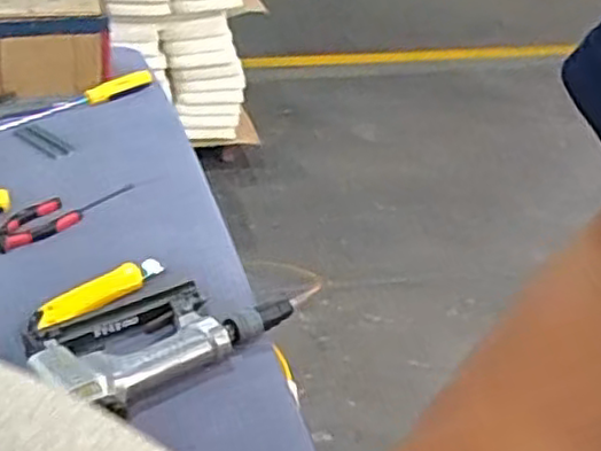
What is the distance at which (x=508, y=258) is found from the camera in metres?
2.252

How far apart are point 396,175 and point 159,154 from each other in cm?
173.8

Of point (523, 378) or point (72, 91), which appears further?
point (72, 91)

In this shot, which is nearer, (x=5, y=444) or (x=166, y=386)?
(x=5, y=444)

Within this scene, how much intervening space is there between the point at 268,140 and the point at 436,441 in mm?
2428

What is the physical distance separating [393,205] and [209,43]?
0.773 metres

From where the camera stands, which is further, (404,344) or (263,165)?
(263,165)

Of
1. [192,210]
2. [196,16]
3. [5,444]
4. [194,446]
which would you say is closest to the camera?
[5,444]

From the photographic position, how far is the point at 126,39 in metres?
2.292

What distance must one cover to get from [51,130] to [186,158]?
20.3cm

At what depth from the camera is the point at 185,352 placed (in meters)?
0.654

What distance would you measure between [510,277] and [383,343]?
1.589ft

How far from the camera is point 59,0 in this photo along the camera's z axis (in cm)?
115.3

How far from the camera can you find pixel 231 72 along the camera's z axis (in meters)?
2.402

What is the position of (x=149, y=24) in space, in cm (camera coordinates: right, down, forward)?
(-45.6, -61.3, 226.4)

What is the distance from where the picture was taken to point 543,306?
35.9 cm

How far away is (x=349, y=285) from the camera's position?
6.861 ft

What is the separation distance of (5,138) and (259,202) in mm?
1440

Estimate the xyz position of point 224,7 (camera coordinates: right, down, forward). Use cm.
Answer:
(-22.9, -65.6, 227.1)

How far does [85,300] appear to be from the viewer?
0.713 m

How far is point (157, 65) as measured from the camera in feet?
7.722

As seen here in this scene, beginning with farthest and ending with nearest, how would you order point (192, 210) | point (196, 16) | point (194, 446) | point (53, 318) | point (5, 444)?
point (196, 16) → point (192, 210) → point (53, 318) → point (194, 446) → point (5, 444)

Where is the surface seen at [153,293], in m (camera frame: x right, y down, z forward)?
(-0.144, 0.067, 0.739)
